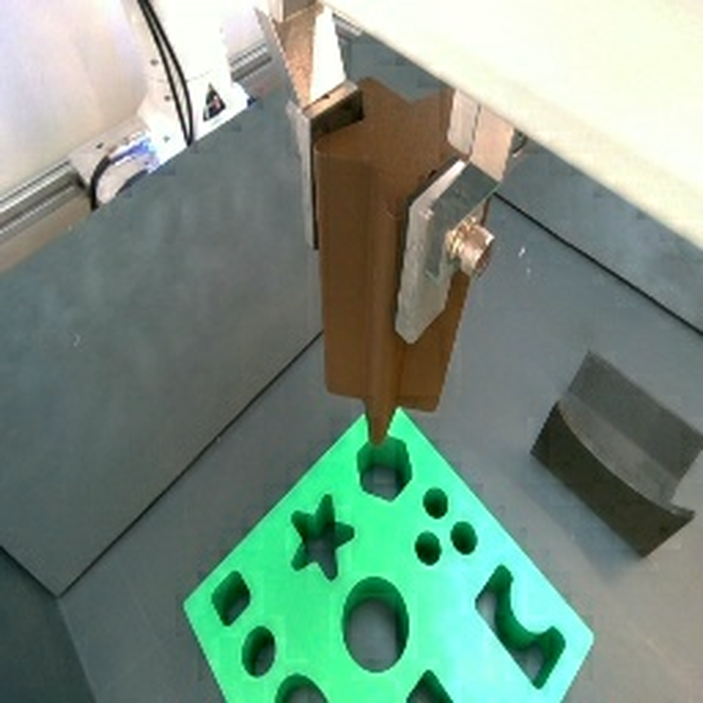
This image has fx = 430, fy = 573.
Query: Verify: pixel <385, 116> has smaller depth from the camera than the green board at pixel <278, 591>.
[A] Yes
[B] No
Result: A
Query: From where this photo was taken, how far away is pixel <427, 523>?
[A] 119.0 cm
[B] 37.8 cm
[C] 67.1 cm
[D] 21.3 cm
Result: B
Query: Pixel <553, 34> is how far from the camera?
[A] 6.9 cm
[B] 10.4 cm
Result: A
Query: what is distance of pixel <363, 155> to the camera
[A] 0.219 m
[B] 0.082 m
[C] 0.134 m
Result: C
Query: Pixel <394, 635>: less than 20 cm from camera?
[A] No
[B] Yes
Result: A
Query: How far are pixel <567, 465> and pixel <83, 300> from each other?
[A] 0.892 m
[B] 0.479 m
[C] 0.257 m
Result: B
